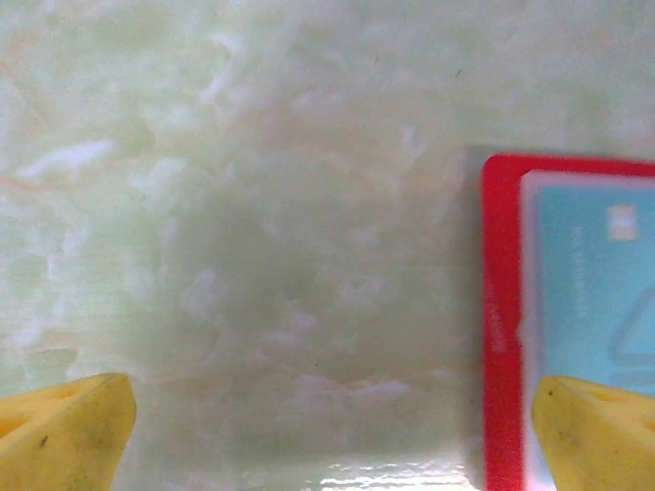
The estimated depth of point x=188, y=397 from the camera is 0.123 m.
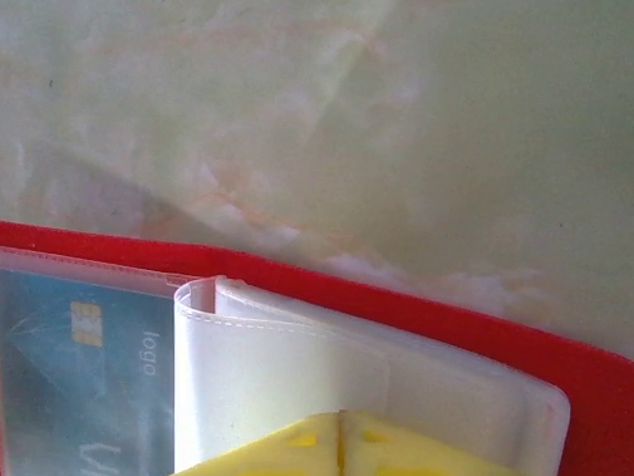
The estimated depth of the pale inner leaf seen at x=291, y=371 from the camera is 0.096 m.
